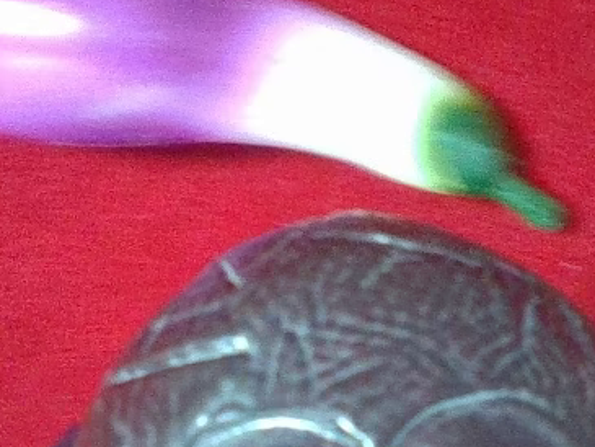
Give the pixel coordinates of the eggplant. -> 131,56
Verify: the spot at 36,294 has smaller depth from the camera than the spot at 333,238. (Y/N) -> N
